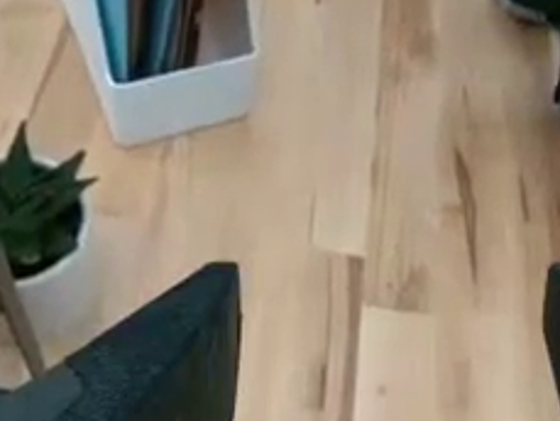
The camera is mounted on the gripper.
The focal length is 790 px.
1. depth from camera for the surface at [556, 243]
Answer in centimeters.
Around 50.4 centimetres.
2. Which is nearer to us in this shot, the surface at [529, 397] or the surface at [370, 86]?
The surface at [529, 397] is nearer.
3. Please tell me the depth of the surface at [187, 329] as seen from the camera. Answer in centimeters.
Somewhere near 8.4 centimetres.
4. Say which is nearer to the lens: the surface at [64, 287] or the surface at [524, 304].
The surface at [64, 287] sits closer.
5. Estimate how far from the lens the surface at [157, 140] is. Answer in centimeters.
The camera is 50.8 centimetres from the surface at [157, 140].
6. Could you tell me how far apart the surface at [187, 329] and the surface at [157, 140] really are, in centimeters?
Somewhere around 43.3 centimetres.
